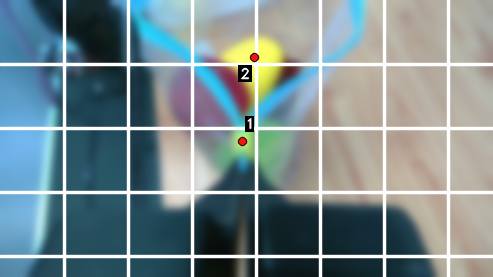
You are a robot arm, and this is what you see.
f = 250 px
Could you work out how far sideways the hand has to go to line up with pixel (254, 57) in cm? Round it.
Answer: right by 1
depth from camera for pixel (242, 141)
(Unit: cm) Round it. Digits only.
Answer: 12
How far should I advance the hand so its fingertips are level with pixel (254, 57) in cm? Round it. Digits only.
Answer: 13
